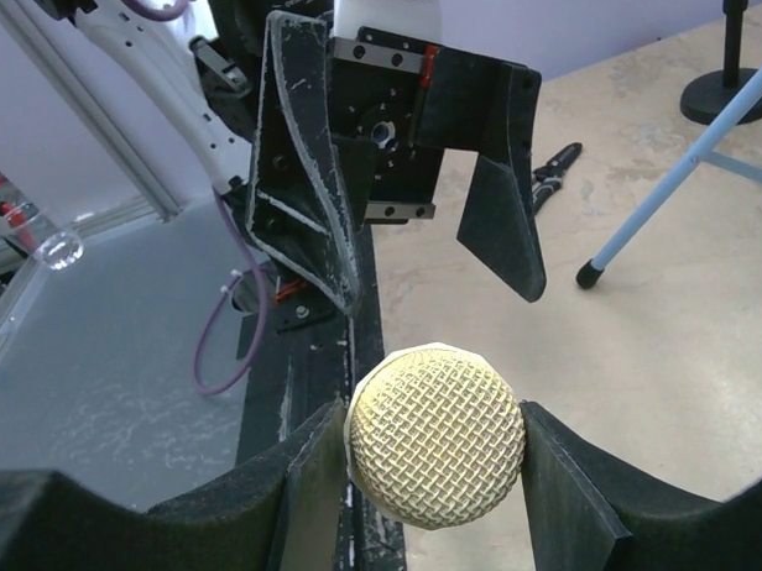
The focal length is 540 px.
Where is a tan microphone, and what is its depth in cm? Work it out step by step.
Location: (434, 419)
Opposite edges: (419, 346), (449, 526)
Size in the image = sqrt((449 - 419)^2 + (526 - 346)^2) = 182 px
Real size: about 4.2 cm
Distance = focal length * real size / size in the image = 540 * 4.2 / 182 = 12.5 cm
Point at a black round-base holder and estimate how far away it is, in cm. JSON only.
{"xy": [708, 95], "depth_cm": 63.7}
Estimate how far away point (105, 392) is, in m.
0.611
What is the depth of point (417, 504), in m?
0.118
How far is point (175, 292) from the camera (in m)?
0.714
